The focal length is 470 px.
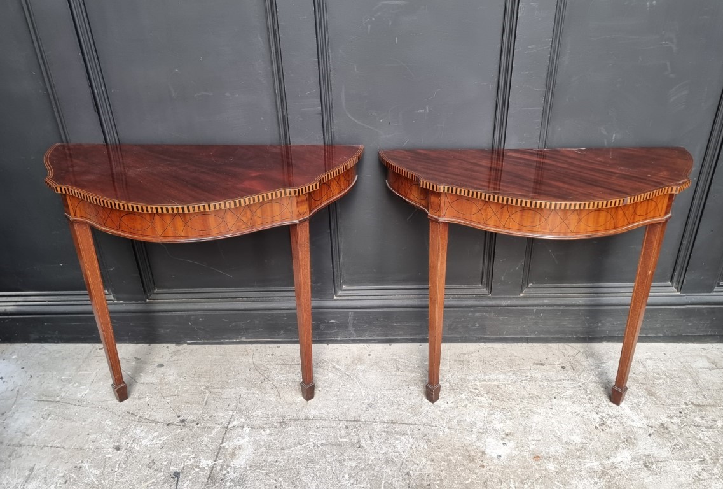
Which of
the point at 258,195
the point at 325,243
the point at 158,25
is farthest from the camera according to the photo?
the point at 325,243

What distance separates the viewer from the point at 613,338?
2328mm

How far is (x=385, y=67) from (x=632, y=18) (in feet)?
3.10

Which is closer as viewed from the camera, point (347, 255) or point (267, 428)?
point (267, 428)

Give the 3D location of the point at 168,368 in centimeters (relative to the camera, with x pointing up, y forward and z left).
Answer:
(-59, 222, 91)

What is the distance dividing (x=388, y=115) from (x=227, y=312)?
1.22m

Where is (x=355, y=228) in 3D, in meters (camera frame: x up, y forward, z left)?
(0.07, 2.16, 0.03)

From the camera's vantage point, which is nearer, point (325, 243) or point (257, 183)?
point (257, 183)

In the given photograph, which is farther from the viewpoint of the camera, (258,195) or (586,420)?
(586,420)

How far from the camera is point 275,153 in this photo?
1.84 meters

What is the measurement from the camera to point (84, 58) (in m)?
1.88

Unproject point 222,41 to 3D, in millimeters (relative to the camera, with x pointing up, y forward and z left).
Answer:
(802, 1850, 550)

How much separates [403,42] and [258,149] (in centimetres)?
71

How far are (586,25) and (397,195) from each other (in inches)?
37.8

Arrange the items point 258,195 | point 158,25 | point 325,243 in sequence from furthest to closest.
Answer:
1. point 325,243
2. point 158,25
3. point 258,195

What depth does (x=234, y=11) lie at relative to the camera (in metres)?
1.81

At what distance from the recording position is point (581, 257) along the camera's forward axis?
2.20 m

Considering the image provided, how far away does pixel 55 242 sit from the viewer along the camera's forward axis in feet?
7.29

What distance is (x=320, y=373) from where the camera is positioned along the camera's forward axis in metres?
2.17

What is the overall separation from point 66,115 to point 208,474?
5.11 ft

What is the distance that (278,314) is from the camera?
2.31 metres

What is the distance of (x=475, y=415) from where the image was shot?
192 cm

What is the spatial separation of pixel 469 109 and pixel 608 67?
550 millimetres
